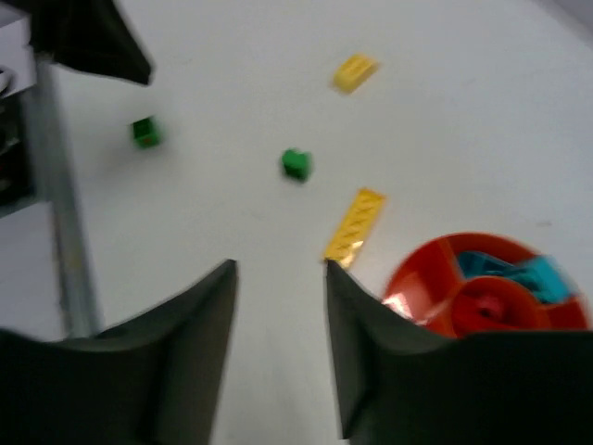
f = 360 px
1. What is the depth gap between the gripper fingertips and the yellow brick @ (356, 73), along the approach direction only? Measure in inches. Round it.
15 inches
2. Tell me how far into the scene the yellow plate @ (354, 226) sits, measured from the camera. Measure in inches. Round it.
16 inches
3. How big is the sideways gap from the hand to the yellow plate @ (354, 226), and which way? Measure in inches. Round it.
Right by 3 inches
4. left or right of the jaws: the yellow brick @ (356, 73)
Right
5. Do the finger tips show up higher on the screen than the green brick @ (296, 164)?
No
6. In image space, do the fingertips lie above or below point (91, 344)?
Above
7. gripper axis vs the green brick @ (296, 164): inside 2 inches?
No
